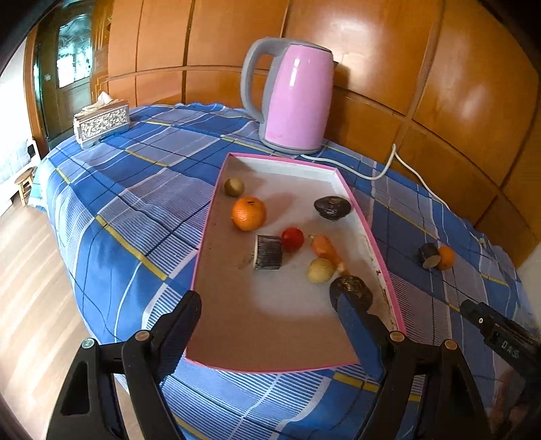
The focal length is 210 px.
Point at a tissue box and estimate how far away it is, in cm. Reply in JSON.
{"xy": [115, 123], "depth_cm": 39.8}
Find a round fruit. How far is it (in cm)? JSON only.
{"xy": [249, 214], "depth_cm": 21.9}
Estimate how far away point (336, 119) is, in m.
0.487
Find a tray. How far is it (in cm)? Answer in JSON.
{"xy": [263, 321], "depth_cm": 17.1}
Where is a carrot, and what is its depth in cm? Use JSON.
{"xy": [320, 245], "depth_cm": 22.0}
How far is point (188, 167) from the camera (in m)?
0.328
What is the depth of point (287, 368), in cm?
14.6
